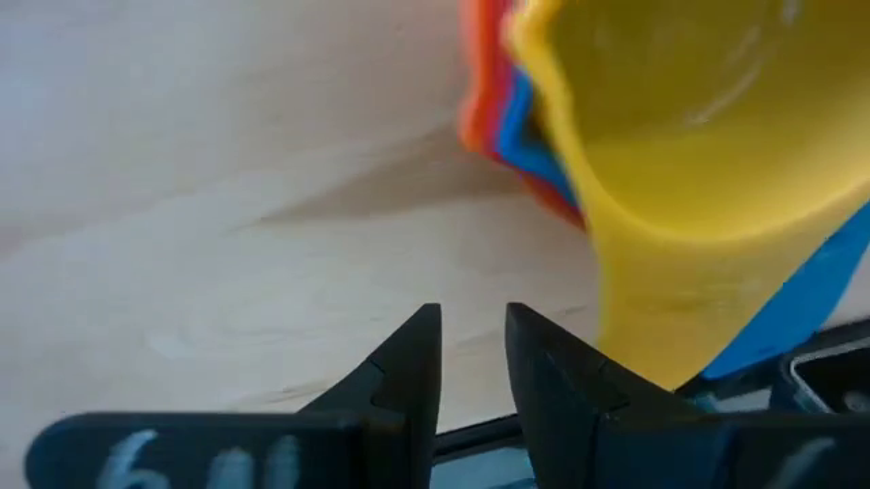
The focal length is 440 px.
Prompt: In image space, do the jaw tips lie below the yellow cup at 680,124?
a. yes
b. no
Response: a

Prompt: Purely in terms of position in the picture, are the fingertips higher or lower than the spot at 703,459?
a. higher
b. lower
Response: a

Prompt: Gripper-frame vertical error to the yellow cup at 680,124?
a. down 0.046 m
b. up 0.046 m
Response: b

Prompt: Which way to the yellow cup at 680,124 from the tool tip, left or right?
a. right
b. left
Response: a

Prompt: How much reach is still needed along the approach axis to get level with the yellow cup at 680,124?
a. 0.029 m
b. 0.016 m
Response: a

